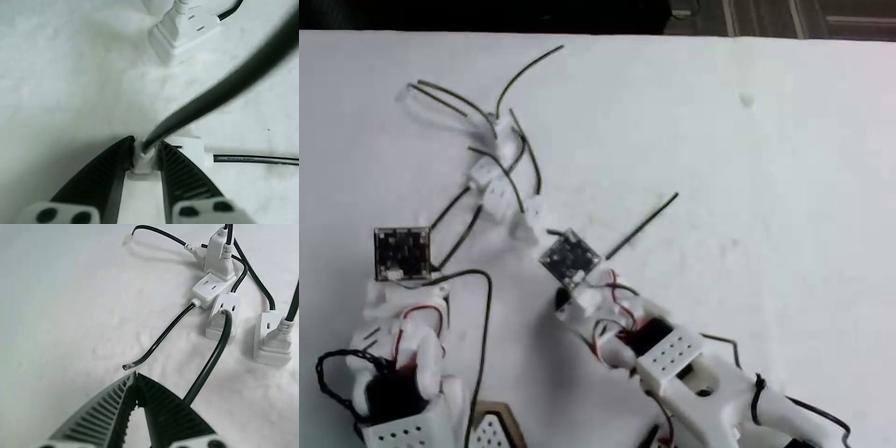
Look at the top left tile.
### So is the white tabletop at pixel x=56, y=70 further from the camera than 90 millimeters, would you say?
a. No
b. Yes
b

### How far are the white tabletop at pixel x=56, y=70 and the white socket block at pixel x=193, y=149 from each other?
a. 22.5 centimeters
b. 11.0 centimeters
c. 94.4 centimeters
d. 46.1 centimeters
b

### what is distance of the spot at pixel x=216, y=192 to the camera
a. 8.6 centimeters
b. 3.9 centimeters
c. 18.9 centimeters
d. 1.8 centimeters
a

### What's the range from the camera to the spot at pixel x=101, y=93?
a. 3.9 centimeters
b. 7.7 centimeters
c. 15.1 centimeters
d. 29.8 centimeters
c

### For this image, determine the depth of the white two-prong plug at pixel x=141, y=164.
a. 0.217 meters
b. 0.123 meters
b

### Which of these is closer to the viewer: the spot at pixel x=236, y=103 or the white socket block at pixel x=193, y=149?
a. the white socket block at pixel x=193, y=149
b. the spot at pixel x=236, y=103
a

